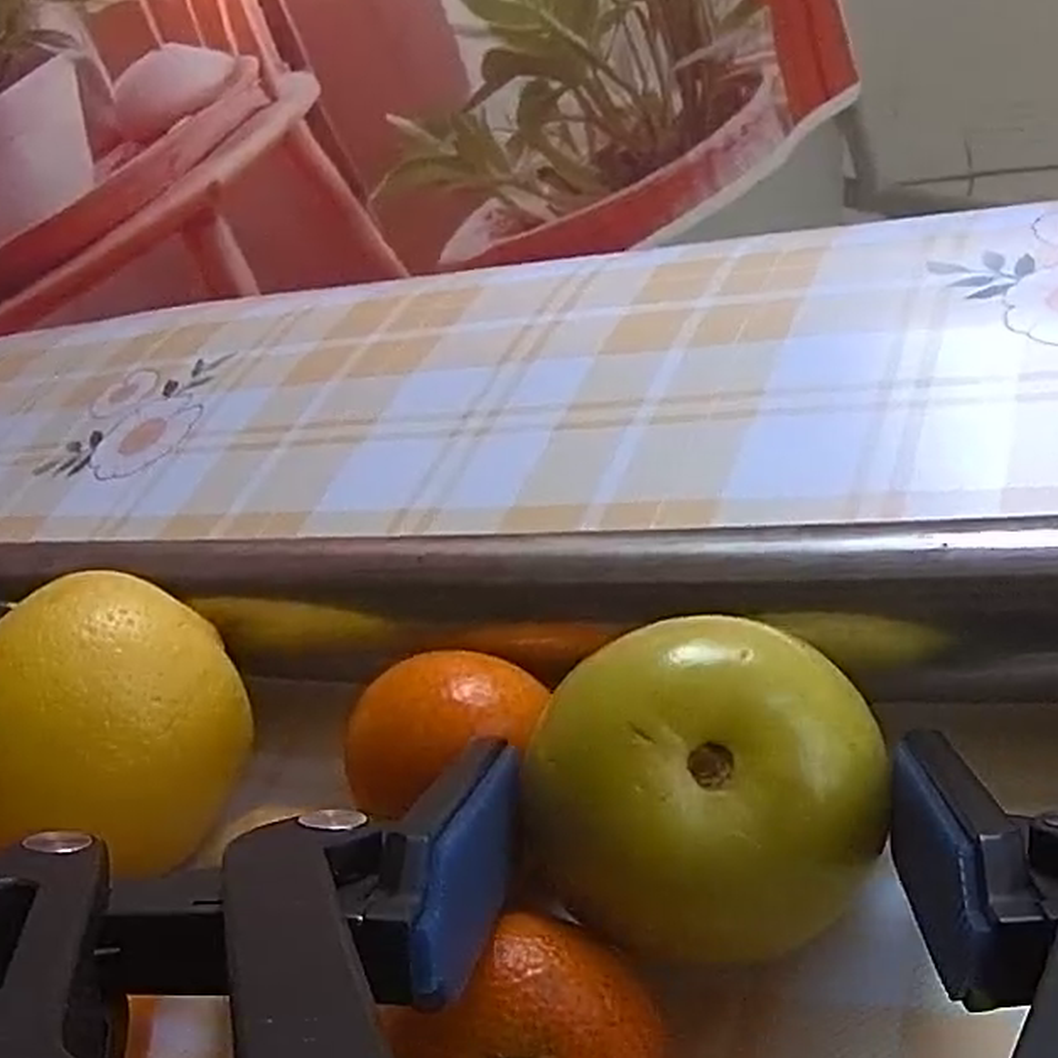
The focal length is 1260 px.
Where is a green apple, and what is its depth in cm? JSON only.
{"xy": [702, 777], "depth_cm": 13.0}
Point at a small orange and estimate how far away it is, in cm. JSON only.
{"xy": [404, 731], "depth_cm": 17.9}
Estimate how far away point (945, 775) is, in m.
0.120
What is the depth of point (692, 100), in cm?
99.1
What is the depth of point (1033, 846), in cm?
9.9
